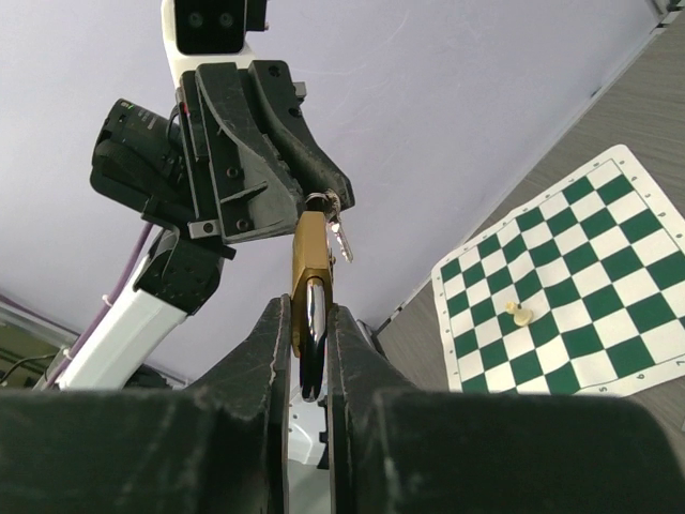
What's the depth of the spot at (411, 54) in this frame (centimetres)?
70.8 cm
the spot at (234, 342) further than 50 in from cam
no
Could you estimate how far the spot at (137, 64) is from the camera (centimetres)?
62.6 cm
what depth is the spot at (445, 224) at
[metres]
0.854 m
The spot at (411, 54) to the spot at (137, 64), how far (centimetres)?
40.0 cm
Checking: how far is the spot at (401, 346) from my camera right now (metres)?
0.770 m
